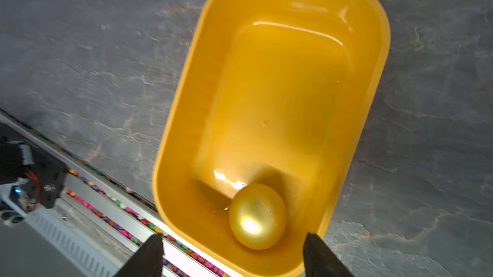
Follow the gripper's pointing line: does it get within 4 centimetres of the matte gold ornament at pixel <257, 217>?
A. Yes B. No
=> B
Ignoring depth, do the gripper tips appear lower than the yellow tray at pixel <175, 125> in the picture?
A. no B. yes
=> B
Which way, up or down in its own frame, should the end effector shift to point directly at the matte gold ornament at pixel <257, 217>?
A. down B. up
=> A
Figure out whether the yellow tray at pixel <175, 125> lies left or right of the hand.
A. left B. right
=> A
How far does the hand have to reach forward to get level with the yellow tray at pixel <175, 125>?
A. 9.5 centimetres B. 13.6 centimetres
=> B
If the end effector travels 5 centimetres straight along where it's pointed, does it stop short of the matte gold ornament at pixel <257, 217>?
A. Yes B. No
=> A
